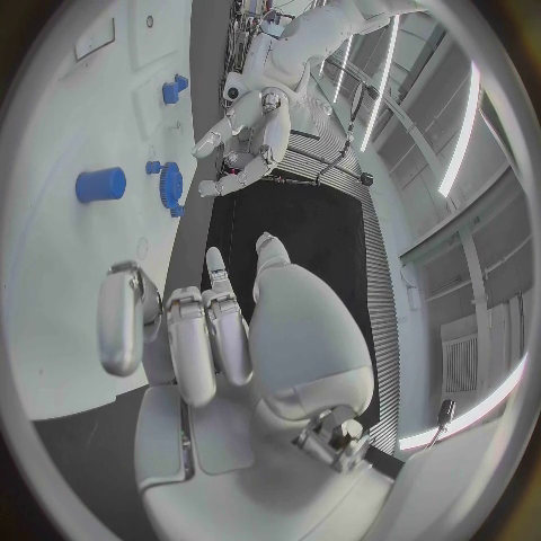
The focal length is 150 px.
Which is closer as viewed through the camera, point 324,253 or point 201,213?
point 201,213

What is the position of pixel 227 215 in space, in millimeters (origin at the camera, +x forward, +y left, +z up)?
(1128, 295, 336)

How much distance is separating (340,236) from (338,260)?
0.22 meters

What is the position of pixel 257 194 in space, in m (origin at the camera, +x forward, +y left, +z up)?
(1.227, 0.065, 0.513)

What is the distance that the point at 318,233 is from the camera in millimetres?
1325

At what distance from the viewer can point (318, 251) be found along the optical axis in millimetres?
1290

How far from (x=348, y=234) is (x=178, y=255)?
1581 mm

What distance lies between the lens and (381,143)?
2706mm

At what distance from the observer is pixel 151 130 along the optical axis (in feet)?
0.40

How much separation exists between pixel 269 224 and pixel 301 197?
415mm

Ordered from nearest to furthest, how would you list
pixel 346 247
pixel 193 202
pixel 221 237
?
pixel 193 202, pixel 221 237, pixel 346 247

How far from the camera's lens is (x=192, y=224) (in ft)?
1.30

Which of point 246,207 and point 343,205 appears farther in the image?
point 343,205

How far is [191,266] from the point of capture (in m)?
0.43

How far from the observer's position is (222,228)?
3.620 ft

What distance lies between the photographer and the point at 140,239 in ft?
0.51

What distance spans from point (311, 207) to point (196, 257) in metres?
1.19

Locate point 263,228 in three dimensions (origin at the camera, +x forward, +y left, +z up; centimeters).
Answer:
(116.7, 1.6, 26.1)

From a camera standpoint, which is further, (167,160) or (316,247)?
(316,247)

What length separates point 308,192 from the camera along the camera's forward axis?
4.536 ft

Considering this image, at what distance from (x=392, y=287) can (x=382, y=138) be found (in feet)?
10.97

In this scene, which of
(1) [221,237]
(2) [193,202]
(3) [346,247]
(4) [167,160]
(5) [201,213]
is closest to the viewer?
(4) [167,160]

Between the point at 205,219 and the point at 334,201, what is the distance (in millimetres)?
1395
